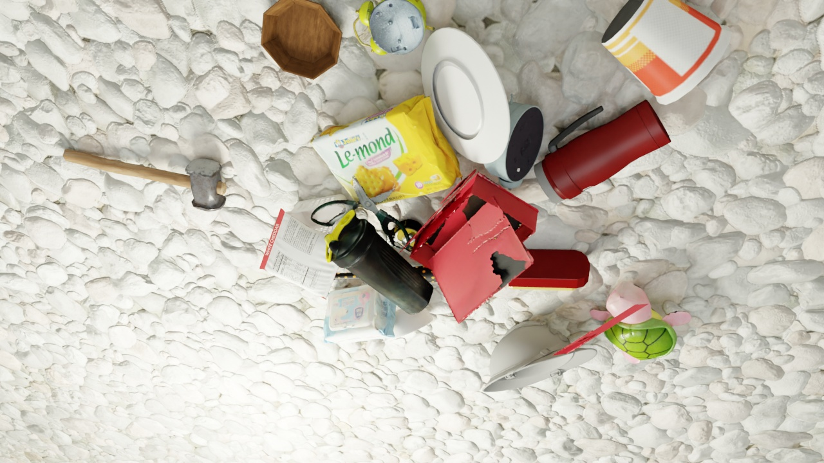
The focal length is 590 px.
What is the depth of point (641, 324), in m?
1.129
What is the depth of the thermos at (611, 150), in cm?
94.3
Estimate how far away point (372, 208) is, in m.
1.058
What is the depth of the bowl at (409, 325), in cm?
125.8
